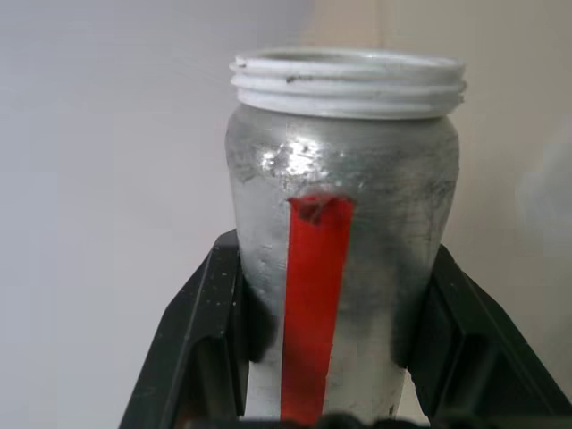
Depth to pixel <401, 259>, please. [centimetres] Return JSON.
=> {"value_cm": 6}
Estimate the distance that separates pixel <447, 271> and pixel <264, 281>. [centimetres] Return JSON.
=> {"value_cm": 4}
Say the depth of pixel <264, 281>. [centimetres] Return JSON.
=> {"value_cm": 7}
